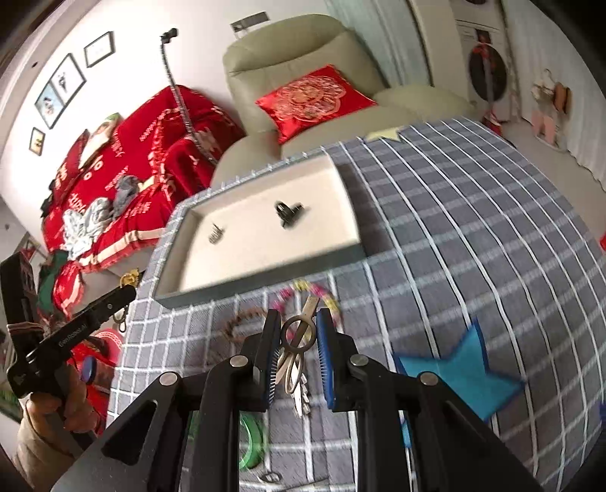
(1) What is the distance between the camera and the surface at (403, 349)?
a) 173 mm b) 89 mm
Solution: a)
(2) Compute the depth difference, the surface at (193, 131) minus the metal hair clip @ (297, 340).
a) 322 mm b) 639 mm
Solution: b)
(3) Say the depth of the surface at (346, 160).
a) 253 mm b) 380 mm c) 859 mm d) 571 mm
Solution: b)
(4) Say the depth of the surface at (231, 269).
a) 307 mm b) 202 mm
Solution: a)
